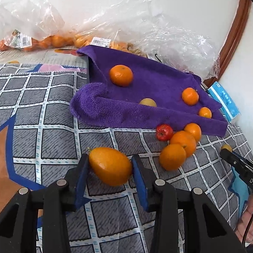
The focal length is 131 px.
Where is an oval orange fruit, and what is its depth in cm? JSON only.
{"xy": [110, 166], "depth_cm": 10.1}
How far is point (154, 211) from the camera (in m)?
0.06
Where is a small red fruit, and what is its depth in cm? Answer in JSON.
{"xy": [164, 132], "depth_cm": 15.9}
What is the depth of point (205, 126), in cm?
19.5
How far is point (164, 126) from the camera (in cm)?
16.2
